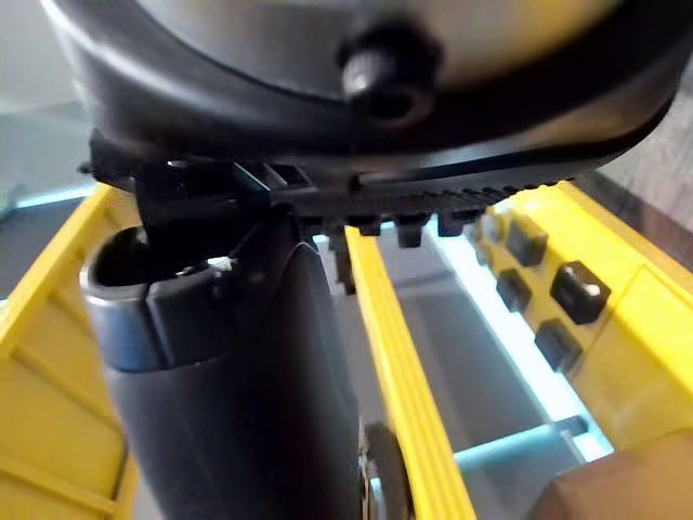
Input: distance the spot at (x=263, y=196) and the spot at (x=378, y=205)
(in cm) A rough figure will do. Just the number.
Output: 3
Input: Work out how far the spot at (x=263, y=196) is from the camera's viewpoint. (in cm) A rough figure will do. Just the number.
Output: 7
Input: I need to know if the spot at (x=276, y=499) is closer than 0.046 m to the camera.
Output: No
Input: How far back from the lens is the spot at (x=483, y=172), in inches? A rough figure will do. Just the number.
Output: 3
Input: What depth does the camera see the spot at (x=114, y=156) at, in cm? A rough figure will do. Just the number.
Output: 7
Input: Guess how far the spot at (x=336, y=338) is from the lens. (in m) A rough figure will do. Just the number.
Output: 0.08
